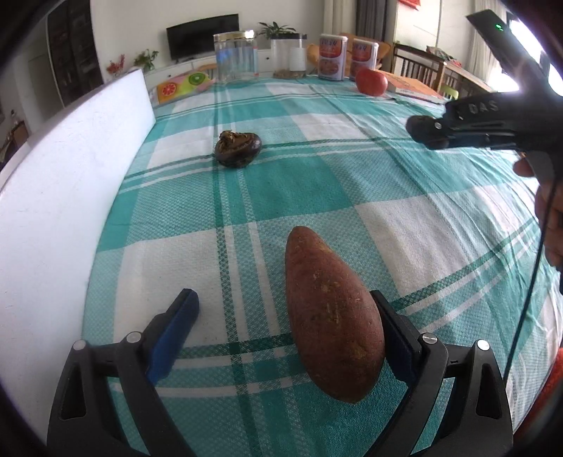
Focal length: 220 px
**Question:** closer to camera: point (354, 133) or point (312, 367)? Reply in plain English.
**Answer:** It looks like point (312, 367) is nearer.

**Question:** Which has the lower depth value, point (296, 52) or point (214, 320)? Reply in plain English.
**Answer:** Point (214, 320) is closest.

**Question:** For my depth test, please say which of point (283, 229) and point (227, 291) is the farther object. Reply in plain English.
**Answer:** Point (283, 229) is the farther one.

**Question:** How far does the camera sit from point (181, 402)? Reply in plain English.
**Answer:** About 7.6 centimeters from the camera.

